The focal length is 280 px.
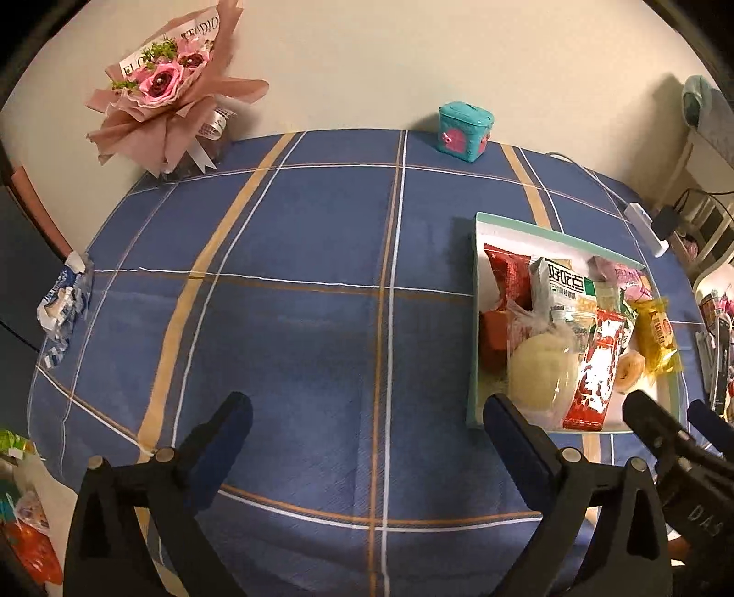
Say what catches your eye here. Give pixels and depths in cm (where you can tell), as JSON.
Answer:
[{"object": "blue plaid tablecloth", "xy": [294, 322], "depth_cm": 26.4}, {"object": "pink crepe-paper bouquet", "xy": [170, 92]}]

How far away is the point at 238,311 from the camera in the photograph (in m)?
0.272

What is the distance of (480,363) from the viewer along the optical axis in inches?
8.72

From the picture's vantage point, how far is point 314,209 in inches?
13.46

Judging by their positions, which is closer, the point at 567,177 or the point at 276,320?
the point at 276,320

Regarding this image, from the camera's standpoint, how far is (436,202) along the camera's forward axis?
340 mm

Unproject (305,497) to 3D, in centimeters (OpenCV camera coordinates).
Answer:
(-4.8, 14.3, 18.5)

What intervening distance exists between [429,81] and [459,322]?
443mm

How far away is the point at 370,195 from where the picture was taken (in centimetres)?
35.0

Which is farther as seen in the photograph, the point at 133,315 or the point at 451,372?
the point at 133,315

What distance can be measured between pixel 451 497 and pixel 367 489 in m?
0.066

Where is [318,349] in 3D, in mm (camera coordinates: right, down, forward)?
(-42, 30, 249)

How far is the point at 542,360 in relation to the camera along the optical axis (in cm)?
16.1

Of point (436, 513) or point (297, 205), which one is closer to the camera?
point (436, 513)

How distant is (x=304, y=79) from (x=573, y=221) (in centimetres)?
52.7

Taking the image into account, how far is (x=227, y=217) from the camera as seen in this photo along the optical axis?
1.144ft

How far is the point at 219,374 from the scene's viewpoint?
0.239m

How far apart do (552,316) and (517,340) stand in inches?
1.40
